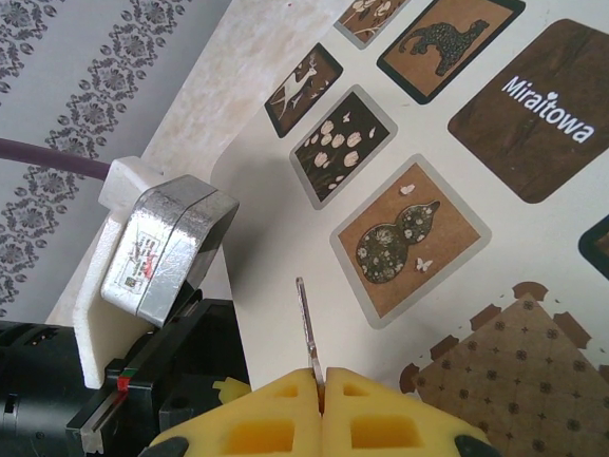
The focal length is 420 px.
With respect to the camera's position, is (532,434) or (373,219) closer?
(532,434)

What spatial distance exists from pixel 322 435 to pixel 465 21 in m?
0.13

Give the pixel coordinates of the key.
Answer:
[307,321]

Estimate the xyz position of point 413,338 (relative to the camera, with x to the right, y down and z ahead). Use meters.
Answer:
(0.026, 0.026, 0.098)

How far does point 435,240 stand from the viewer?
10.4 centimetres

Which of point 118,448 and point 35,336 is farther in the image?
point 35,336

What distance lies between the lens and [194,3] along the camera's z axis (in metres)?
0.67

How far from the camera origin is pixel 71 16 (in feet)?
1.92

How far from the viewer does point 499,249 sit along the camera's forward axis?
90mm

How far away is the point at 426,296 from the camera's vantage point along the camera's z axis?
99 millimetres

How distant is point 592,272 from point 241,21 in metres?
0.57

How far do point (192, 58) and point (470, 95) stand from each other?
65.8 cm

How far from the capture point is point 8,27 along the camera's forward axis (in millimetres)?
551

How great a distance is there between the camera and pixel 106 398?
13.9 centimetres

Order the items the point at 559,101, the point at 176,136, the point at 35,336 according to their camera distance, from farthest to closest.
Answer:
the point at 176,136 → the point at 35,336 → the point at 559,101

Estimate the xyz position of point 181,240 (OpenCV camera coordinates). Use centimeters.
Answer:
(-3.6, 0.3, 12.3)

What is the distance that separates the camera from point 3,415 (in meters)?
0.15

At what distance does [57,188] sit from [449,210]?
664 mm
